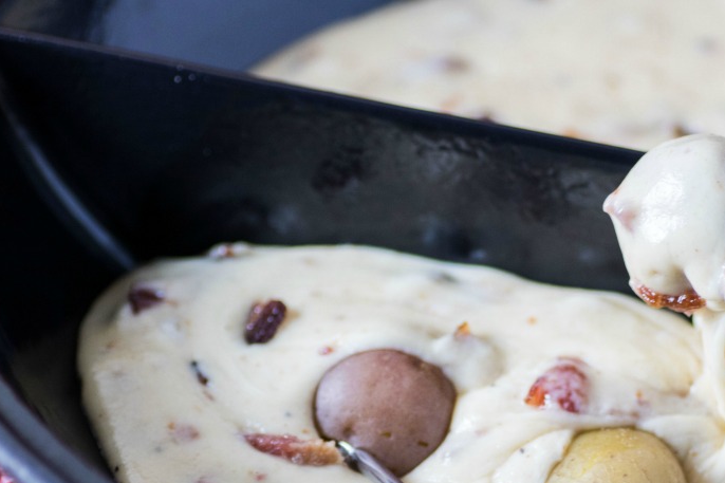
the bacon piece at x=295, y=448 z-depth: 359 mm
